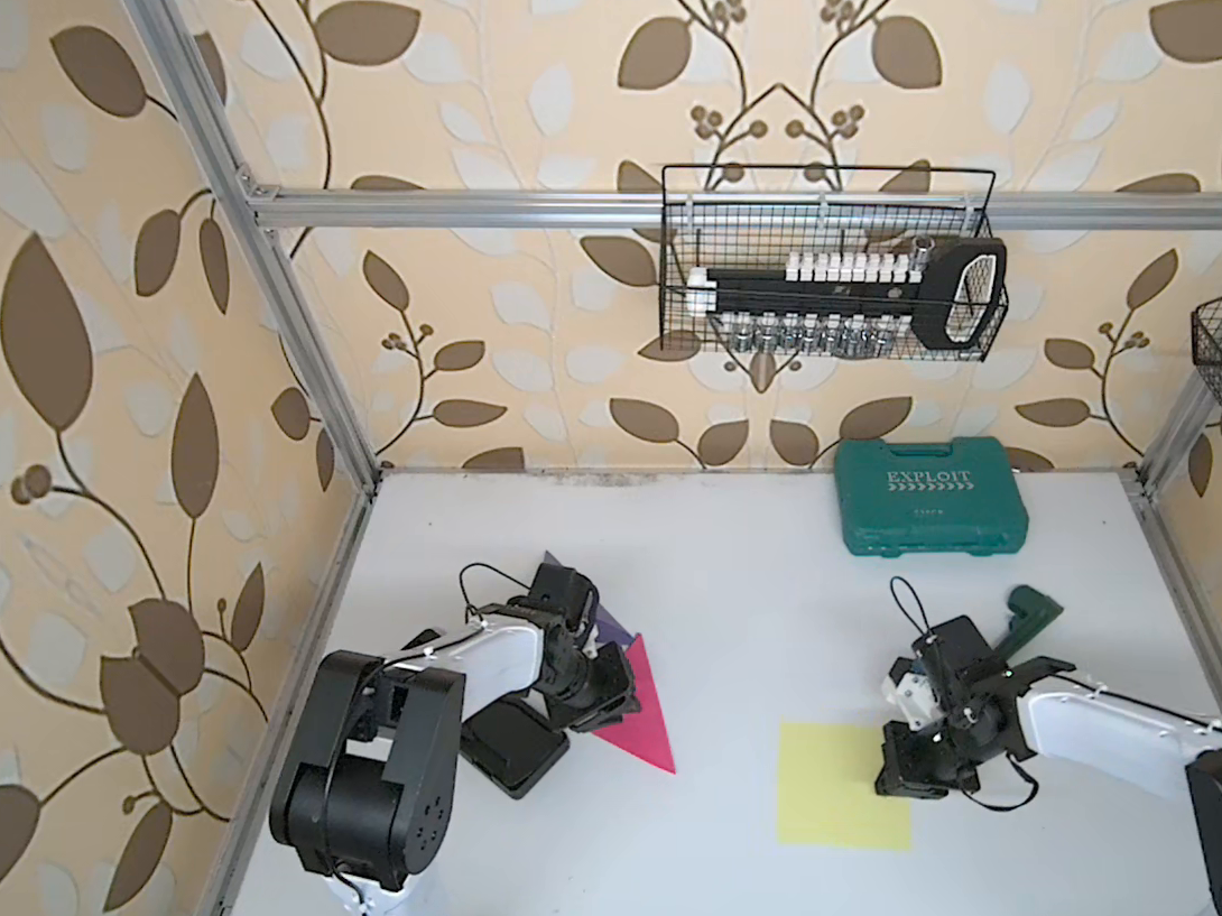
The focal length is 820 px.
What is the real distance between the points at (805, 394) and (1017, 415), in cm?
30.8
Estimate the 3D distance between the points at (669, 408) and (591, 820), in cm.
59.1
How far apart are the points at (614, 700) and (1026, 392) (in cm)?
71.6
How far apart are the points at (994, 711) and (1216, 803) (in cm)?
21.7
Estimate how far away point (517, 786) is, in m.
0.90
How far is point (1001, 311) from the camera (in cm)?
85.6
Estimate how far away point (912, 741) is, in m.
0.83
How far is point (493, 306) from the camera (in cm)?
105.7
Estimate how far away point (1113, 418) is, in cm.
119.1
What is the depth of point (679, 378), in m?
1.14
